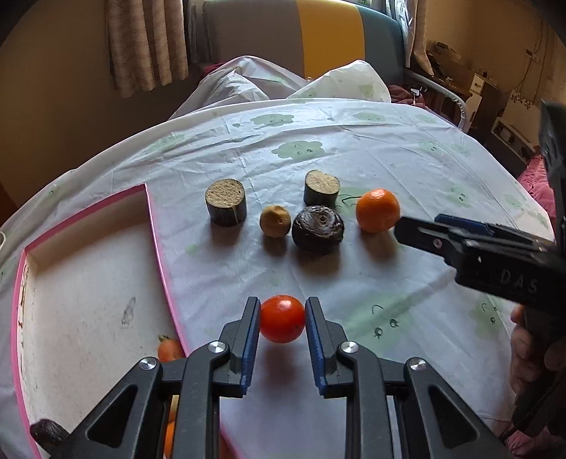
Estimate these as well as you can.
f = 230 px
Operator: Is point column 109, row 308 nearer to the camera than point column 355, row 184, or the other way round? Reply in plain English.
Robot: Should be point column 109, row 308.
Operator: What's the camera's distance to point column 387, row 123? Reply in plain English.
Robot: It's about 356mm away.
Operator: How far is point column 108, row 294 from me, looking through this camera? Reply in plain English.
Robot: I'd say 143mm.
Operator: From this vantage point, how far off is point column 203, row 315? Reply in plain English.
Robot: About 146mm.
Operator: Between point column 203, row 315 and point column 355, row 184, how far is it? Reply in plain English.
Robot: It comes to 200mm.
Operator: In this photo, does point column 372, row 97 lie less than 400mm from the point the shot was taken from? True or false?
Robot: False.
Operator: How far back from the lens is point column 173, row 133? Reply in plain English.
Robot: Depth: 297mm.
